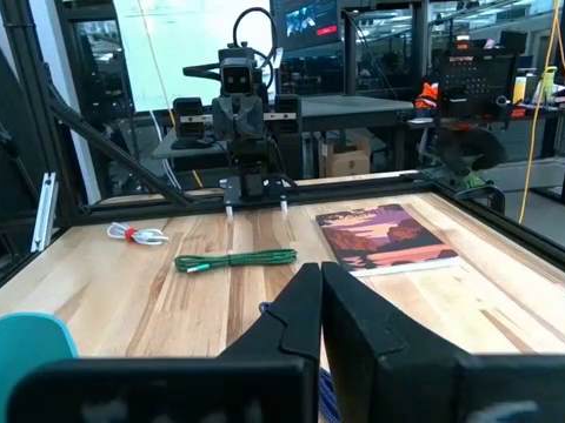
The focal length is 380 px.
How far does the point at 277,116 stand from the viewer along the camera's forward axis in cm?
58.2

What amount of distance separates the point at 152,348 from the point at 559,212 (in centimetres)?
324.9

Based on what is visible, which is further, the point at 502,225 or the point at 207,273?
the point at 502,225

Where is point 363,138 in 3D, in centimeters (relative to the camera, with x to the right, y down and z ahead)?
(73.6, -67.2, 346.9)

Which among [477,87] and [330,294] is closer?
[330,294]

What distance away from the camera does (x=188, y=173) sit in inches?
43.34

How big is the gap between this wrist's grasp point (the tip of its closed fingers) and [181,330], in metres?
0.333

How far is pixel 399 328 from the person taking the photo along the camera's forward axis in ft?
0.216

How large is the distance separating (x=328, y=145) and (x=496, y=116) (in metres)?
1.469

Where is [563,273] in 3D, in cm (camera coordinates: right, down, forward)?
(33.4, 7.4, 44.6)

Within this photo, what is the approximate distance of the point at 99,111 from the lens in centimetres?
334.1

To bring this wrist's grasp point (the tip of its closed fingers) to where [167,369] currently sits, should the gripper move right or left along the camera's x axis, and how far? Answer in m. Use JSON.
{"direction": "left", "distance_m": 0.022}

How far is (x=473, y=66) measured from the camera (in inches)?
86.69

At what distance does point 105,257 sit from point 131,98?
261.3 centimetres

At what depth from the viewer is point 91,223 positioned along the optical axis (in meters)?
0.728

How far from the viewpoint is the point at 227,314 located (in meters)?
0.422

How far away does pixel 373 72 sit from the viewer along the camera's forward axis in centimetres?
343.2

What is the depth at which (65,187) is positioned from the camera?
2.311 ft

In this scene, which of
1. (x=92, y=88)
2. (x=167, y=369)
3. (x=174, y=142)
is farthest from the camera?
(x=92, y=88)

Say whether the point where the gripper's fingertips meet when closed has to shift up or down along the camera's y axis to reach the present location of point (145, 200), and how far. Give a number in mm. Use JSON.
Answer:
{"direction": "up", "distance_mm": 42}

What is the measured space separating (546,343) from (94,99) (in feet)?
12.012

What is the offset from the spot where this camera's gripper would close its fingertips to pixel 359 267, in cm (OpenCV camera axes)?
(8.8, 5.4, 38.2)

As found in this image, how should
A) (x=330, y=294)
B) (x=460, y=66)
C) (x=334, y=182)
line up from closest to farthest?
1. (x=330, y=294)
2. (x=334, y=182)
3. (x=460, y=66)

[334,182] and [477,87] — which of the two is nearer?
[334,182]

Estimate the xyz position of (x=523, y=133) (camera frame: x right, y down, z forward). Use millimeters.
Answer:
(2205, -718, 3439)

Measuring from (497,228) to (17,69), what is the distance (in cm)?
82.2

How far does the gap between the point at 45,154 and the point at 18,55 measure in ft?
0.541
